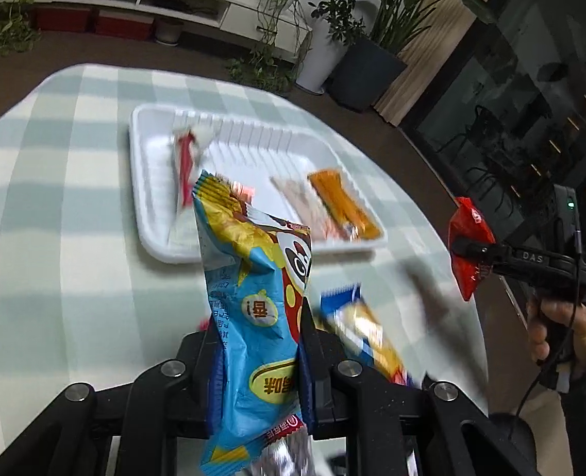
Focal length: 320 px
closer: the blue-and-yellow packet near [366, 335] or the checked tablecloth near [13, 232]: The checked tablecloth
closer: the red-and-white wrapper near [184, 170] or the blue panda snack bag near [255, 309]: The blue panda snack bag
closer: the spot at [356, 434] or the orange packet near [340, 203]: The spot at [356, 434]
